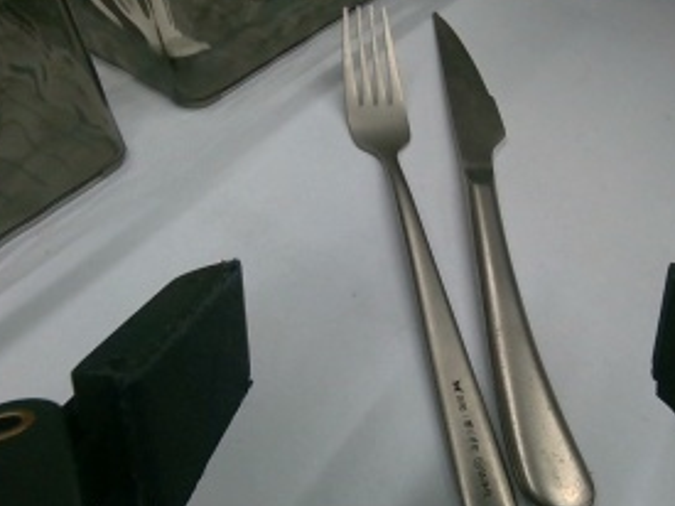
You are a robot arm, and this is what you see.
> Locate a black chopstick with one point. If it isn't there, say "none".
none
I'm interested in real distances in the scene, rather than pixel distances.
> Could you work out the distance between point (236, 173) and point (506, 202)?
9.7 cm
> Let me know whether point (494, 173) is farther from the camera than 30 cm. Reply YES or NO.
NO
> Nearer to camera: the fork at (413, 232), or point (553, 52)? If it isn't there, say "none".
the fork at (413, 232)
